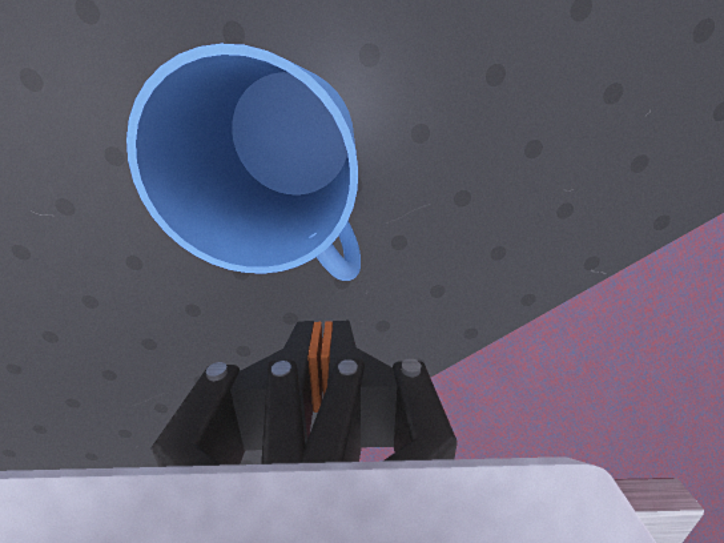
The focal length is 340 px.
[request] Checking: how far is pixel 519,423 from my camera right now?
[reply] 1.545 m
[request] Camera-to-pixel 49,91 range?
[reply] 0.205 m
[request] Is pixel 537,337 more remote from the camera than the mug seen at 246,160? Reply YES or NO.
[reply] YES
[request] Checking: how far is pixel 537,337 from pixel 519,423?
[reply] 0.493 m
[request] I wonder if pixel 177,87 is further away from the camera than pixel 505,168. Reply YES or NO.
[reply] NO
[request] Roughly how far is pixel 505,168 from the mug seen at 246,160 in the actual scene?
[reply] 0.180 m
